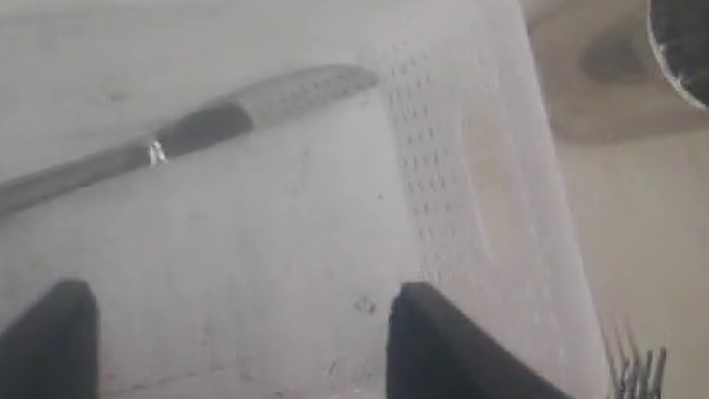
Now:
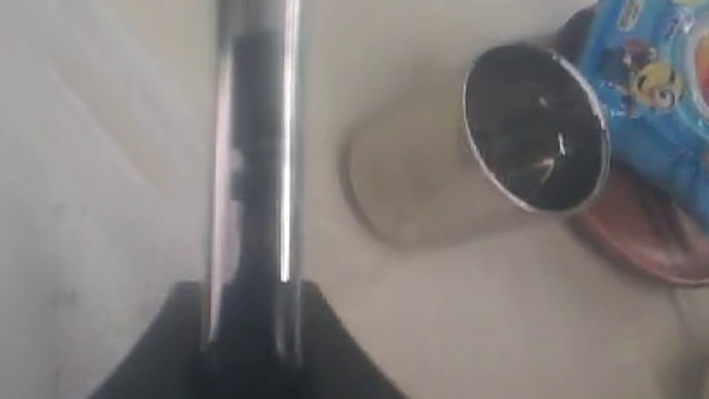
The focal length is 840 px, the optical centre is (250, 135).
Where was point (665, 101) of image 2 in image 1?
out of view
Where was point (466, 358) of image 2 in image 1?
[629, 253]
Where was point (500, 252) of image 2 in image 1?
[681, 152]
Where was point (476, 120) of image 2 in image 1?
[667, 16]
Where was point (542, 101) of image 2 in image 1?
out of view
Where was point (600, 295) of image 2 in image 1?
out of view
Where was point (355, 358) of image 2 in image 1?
on the gripper
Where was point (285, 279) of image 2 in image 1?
moved
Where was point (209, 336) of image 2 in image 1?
on the gripper
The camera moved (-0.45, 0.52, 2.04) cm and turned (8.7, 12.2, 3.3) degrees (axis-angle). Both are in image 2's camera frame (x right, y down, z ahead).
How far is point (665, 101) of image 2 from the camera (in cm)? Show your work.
In image 1: out of view, so can't triangulate
Estimated depth ≈ 39.2 cm
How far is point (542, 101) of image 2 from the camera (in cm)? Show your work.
In image 1: out of view, so can't triangulate
Estimated depth ≈ 33.7 cm
